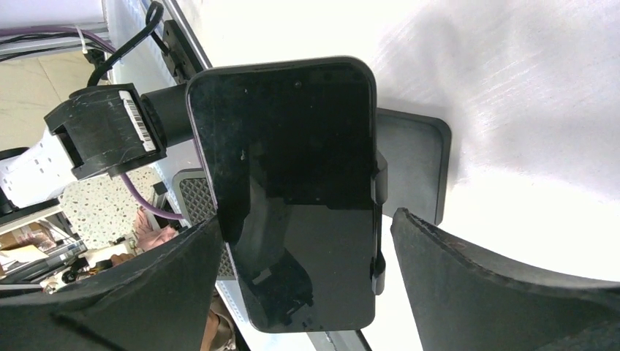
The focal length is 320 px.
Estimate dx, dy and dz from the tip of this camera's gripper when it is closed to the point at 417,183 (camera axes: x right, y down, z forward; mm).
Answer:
(64, -15, 37)

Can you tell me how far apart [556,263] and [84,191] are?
7.949ft

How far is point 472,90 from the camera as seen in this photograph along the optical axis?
0.471 ft

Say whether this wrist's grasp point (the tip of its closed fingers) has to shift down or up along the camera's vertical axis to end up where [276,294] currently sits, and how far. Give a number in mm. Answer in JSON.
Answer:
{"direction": "down", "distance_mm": 42}

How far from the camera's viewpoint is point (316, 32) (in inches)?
7.85

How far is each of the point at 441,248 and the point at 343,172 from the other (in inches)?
1.80

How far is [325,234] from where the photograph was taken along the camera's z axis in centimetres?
14.3

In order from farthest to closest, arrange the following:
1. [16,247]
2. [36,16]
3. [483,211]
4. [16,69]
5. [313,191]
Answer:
1. [16,247]
2. [16,69]
3. [36,16]
4. [483,211]
5. [313,191]

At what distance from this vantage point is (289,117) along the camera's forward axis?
11.7cm

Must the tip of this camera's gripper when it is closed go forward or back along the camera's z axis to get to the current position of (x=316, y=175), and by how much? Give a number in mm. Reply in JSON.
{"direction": "back", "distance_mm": 21}

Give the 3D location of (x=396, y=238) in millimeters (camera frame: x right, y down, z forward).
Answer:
(40, 28, 146)

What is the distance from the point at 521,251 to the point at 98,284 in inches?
6.94

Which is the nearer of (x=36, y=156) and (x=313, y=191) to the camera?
(x=313, y=191)

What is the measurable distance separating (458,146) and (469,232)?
5.1cm

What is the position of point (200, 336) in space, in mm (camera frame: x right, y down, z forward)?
(-40, 58, 115)

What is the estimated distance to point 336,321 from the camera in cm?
17.2

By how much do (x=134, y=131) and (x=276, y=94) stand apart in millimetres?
249

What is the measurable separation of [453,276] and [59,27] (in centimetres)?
67.0

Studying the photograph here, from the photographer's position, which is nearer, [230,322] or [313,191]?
[313,191]

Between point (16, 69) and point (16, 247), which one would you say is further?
point (16, 247)

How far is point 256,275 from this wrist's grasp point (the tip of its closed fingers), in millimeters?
41

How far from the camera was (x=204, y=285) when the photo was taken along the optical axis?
118 mm

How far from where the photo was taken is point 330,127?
4.66 inches

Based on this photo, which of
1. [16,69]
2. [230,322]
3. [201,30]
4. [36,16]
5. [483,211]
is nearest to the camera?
[483,211]

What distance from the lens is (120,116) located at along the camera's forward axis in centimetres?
29.8

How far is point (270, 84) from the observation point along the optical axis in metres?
0.112

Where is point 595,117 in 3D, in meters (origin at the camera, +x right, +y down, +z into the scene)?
(0.105, -0.022, 0.115)
